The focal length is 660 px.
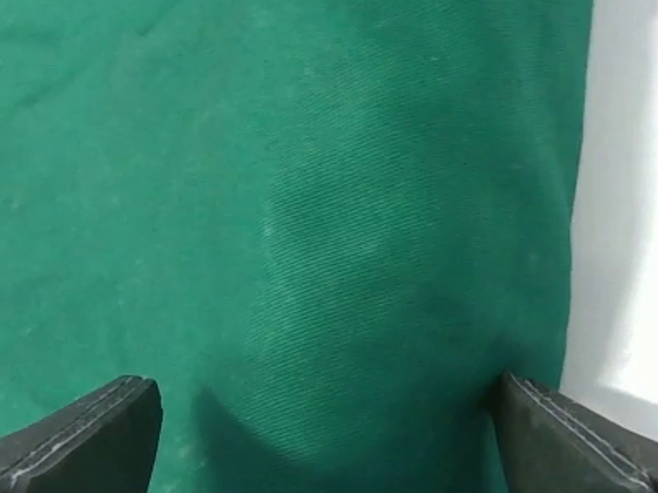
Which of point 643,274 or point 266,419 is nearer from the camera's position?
point 266,419

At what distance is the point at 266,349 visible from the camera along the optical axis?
128 millimetres

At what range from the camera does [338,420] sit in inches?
4.90

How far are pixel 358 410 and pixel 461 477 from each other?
3.3cm

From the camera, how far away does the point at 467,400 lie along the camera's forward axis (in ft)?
0.444

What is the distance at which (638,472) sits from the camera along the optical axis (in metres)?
0.083

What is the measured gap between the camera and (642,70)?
0.548ft

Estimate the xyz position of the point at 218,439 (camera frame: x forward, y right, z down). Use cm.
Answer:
(13.8, -2.4, 4.1)

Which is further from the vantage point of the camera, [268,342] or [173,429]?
[173,429]

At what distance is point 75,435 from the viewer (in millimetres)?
102

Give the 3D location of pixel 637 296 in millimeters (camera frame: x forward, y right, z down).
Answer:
(156, 74, 12)

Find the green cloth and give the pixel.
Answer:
[281, 236]

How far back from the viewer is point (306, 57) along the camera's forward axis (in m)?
0.135

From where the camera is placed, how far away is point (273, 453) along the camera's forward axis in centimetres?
12.9

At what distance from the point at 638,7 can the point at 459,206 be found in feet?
0.286

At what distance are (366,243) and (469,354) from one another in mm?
33

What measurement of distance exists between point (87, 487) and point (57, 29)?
0.764ft
